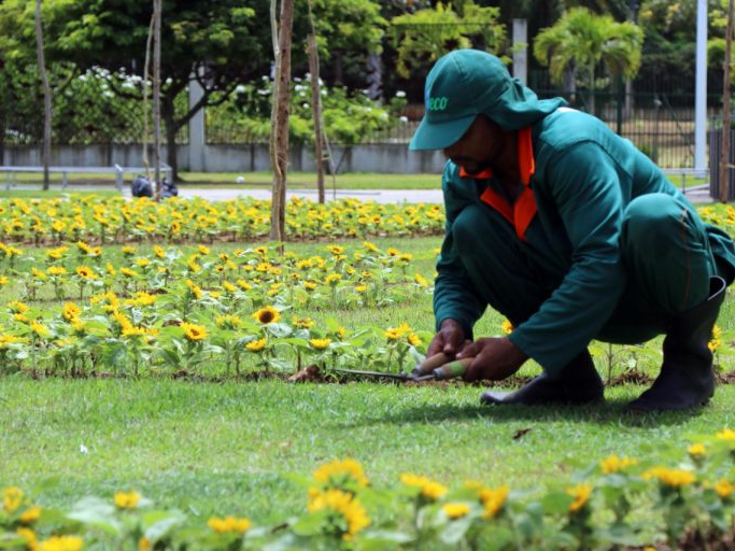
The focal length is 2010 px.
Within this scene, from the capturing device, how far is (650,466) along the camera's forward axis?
3971 mm

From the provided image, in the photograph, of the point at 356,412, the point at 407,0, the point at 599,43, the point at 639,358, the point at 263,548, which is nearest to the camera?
the point at 263,548

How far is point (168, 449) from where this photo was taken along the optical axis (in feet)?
19.2

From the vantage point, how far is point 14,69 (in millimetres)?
43507

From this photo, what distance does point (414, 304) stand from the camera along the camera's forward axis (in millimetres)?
10934

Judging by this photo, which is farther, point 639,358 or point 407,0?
point 407,0

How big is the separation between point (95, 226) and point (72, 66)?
91.6 ft

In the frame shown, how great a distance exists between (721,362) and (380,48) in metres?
33.4

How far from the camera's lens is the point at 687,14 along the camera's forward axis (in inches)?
3092

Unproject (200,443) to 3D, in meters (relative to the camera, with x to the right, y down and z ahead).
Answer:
(-0.49, 0.50, 5.95)

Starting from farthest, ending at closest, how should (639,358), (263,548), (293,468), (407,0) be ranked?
(407,0) → (639,358) → (293,468) → (263,548)

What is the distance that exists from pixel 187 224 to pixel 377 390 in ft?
33.0

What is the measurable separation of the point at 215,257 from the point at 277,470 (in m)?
7.42

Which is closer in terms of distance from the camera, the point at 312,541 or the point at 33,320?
the point at 312,541

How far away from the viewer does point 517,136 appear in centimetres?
601

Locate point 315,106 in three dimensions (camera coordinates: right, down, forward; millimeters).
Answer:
(-530, -1739, 20643)

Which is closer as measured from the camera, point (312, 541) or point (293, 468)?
point (312, 541)

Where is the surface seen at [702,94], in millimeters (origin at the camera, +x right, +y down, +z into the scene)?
(6533, -3540, 39311)

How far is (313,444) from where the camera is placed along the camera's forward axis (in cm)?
585

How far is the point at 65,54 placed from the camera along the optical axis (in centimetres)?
3862

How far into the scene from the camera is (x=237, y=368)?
7607 mm

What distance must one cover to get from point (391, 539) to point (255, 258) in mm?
8468

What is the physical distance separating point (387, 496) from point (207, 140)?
42408 millimetres
